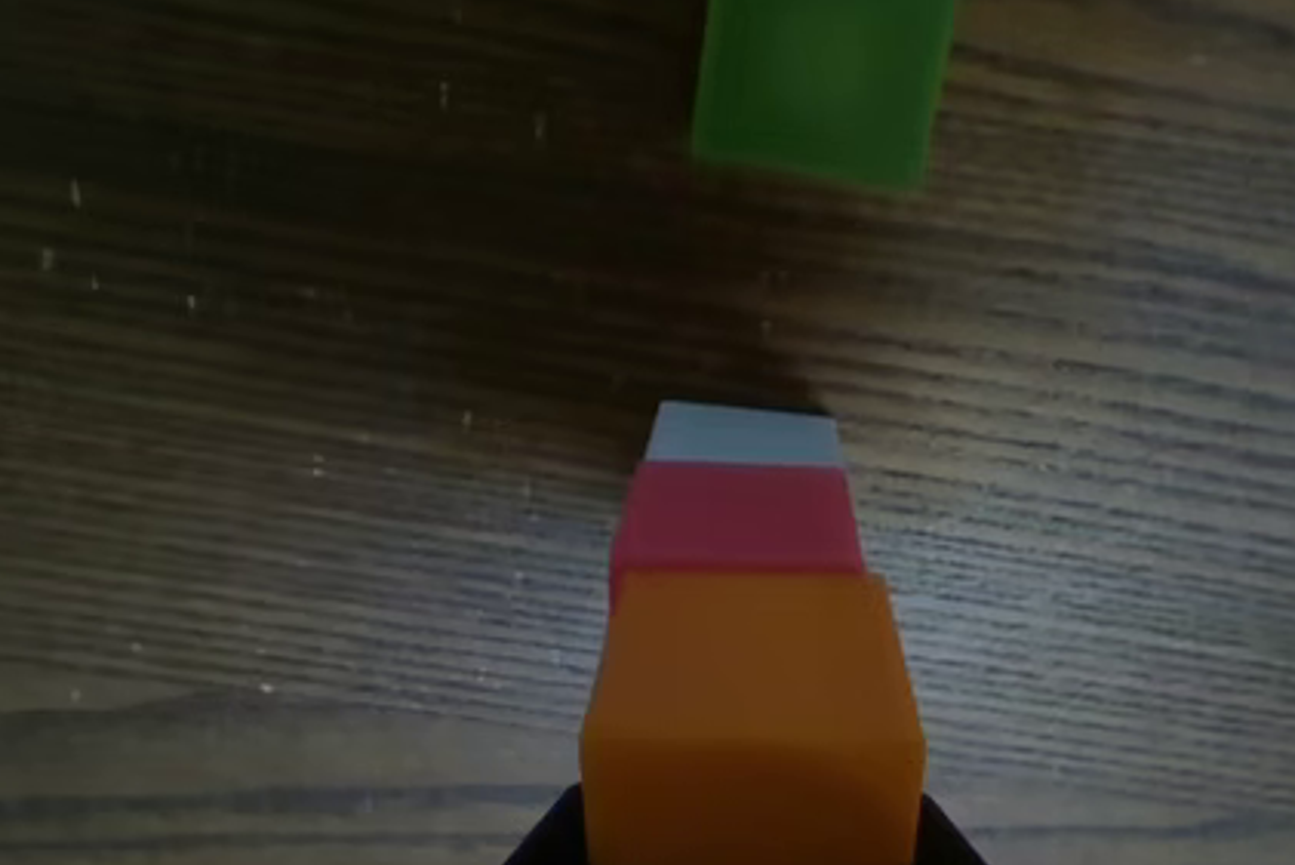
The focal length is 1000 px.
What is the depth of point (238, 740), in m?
0.168
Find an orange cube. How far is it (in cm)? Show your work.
Position in the image: (752, 752)
Endpoints: (582, 780), (921, 780)
Span in pixels = 921 - 582 = 339 px
Real span ≈ 2.8 cm
Depth = focal length * real span / span in pixels = 1000 * 2.8 / 339 = 8.3 cm
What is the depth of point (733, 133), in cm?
10.7
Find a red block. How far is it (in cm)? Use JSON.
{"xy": [718, 515], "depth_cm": 11.1}
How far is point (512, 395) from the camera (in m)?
0.145
